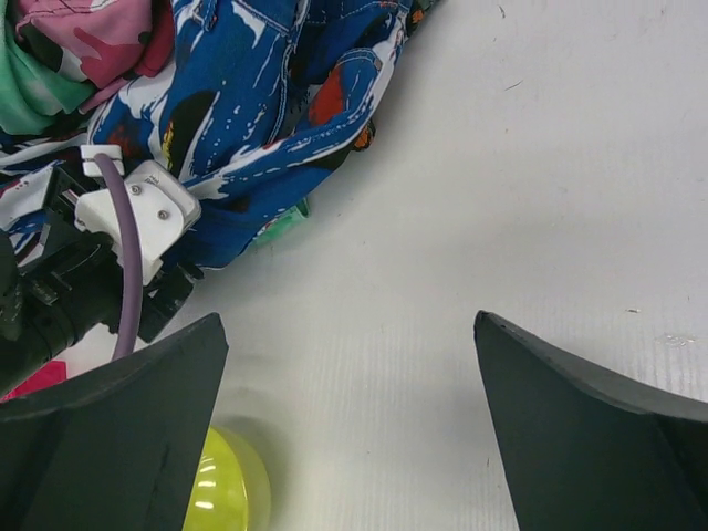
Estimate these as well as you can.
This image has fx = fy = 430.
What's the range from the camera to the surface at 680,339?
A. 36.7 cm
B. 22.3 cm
B.
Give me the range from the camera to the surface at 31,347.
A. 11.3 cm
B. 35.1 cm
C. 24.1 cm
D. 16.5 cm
C.
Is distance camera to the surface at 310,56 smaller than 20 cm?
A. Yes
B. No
B.
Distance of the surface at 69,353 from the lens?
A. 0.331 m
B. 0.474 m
B.
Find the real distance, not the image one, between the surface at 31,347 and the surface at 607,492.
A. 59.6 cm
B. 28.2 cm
B.
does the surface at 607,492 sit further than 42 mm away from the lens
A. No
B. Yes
B.
